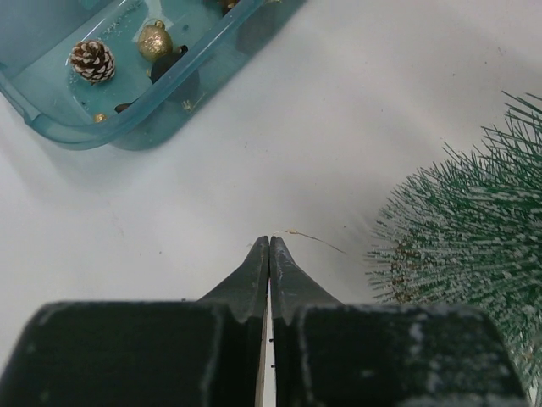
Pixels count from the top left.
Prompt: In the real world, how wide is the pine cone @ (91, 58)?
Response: about 4.3 centimetres

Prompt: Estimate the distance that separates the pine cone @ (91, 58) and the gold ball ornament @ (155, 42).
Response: about 7.1 centimetres

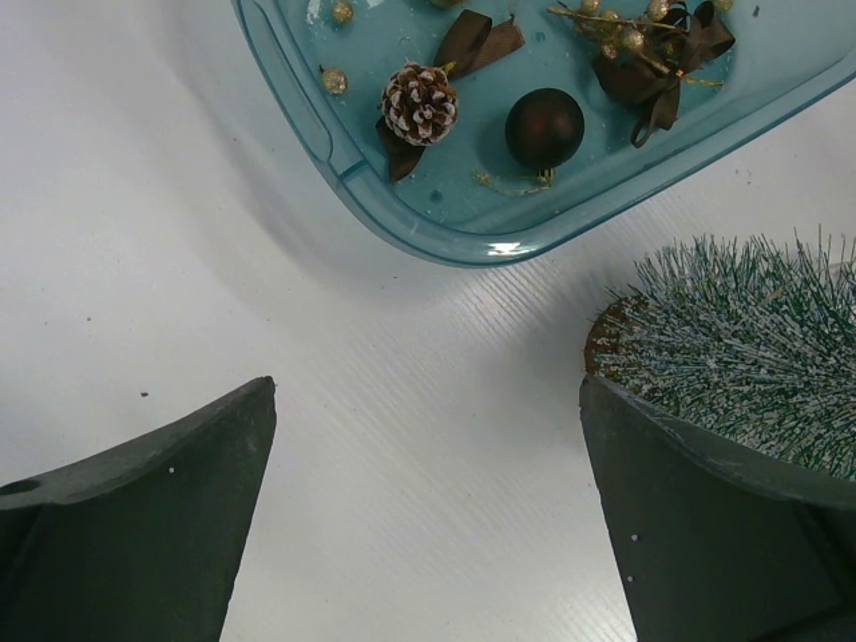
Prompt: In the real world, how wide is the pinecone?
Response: about 4.3 centimetres

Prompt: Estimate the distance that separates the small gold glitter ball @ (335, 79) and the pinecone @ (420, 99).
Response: about 6.0 centimetres

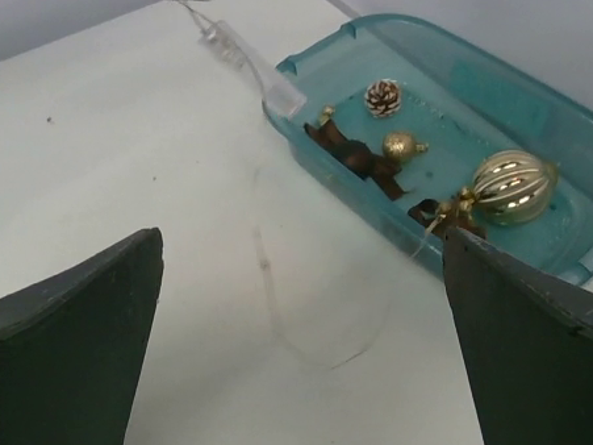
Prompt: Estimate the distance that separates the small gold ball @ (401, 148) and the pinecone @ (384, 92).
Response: about 8.1 centimetres

